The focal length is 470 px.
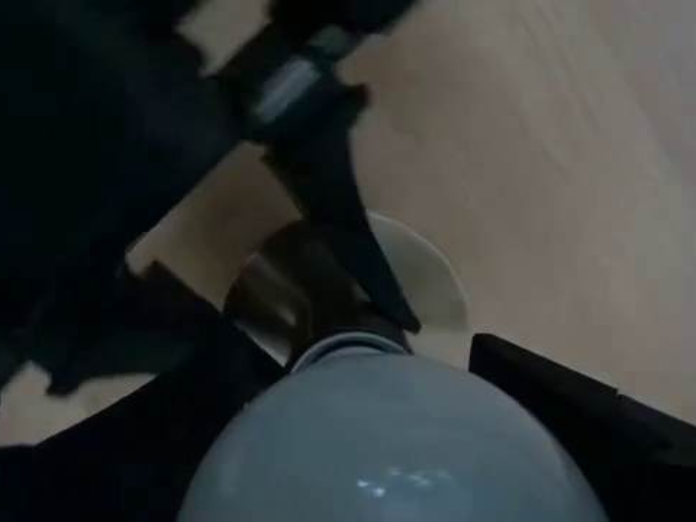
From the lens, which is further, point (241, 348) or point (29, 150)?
point (241, 348)

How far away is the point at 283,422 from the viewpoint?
0.200ft

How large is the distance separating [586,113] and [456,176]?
0.05 m

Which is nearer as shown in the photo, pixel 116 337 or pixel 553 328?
pixel 116 337

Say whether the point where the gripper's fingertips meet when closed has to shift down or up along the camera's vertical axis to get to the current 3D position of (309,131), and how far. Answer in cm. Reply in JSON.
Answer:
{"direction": "up", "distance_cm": 5.0}

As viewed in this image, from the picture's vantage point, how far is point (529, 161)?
18.2 cm

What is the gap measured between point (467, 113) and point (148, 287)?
0.13 metres

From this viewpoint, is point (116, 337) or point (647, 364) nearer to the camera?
point (116, 337)

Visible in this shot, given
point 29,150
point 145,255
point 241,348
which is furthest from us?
point 145,255

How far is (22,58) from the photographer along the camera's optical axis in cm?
4.0

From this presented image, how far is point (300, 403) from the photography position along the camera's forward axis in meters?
0.06

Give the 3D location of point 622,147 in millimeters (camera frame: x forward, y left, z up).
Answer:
(182, -101, 42)

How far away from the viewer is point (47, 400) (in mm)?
187

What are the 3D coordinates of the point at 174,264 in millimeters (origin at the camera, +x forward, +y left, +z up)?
(174, 66, -1)

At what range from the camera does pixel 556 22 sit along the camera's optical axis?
17.5cm

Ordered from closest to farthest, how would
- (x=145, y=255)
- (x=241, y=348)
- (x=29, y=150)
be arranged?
(x=29, y=150), (x=241, y=348), (x=145, y=255)

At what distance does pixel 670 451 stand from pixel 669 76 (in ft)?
0.55

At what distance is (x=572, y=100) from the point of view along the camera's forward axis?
17.9 cm

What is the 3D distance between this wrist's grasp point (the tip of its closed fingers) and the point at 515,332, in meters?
0.10

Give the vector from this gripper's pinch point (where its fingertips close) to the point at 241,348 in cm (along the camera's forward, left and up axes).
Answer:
(-1.5, 2.4, 0.1)

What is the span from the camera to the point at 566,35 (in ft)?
0.58

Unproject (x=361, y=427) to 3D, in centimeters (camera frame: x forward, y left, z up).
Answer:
(5.9, -0.2, -2.1)

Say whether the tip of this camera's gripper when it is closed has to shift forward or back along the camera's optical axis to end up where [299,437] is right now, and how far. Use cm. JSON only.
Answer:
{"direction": "back", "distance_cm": 5.1}

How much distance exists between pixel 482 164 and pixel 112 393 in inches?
6.82

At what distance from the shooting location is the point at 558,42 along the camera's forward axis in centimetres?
17.6

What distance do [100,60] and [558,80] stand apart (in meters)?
0.17

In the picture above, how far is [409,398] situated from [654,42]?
18.2cm
